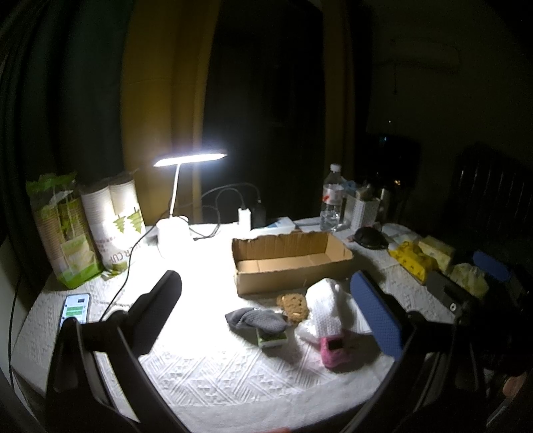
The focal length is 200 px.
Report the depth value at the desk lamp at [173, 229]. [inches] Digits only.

19.7

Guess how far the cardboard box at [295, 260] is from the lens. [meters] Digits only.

0.511

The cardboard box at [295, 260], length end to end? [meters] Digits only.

0.277

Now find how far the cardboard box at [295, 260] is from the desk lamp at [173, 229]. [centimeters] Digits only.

33.1

